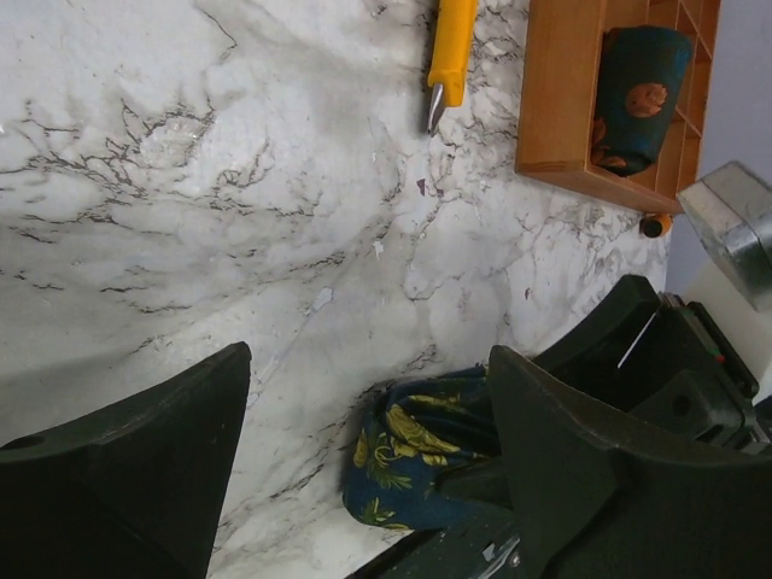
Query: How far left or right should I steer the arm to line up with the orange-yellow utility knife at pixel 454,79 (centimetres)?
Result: right 3.9 cm
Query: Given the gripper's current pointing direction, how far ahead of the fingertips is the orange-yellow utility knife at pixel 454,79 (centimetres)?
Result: 15.1 cm
